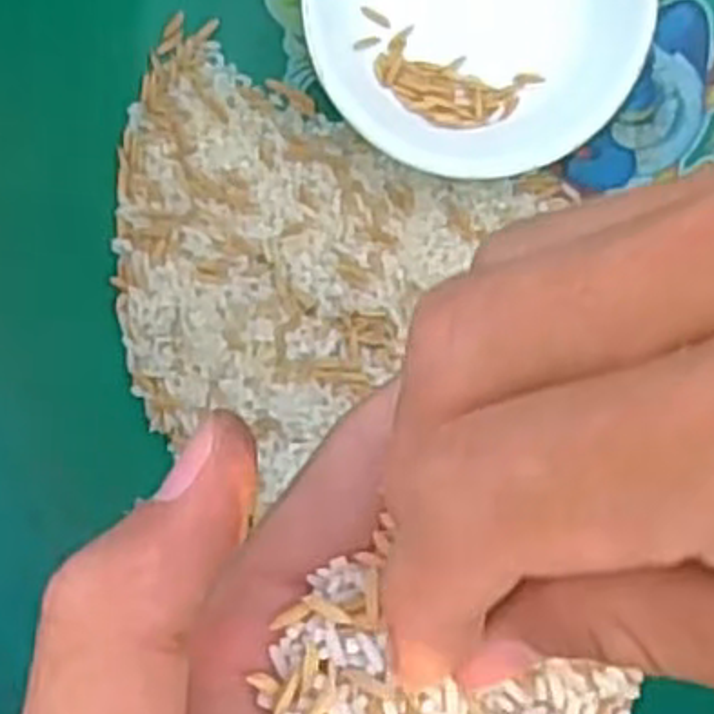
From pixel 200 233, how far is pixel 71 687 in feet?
0.595

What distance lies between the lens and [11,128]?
0.898 ft

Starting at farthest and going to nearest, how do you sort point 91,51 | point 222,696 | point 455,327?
point 91,51, point 222,696, point 455,327

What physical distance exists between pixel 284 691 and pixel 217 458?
0.140 ft

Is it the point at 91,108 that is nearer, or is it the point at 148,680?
the point at 148,680

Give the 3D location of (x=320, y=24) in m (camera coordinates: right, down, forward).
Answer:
(-0.009, -0.081, 0.294)

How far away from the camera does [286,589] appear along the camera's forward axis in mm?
189

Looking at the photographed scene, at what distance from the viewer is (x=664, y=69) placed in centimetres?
32.7

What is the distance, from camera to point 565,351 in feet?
0.444

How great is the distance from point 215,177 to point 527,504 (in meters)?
0.212

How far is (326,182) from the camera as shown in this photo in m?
0.328

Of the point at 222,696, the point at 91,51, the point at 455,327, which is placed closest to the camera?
the point at 455,327

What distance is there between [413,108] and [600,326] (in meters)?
0.197

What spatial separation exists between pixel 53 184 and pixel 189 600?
0.161 meters

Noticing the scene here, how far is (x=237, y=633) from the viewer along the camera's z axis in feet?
0.614

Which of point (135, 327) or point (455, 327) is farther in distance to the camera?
point (135, 327)

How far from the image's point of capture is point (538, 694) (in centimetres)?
19.3

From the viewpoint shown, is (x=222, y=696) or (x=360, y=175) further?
(x=360, y=175)

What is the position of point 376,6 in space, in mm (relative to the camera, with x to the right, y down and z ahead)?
(5, -92, 317)

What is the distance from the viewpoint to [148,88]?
1.057 feet

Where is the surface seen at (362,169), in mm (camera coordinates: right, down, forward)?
(1, -51, 328)

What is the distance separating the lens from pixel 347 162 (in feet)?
1.077

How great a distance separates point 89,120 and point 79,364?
6.2 cm
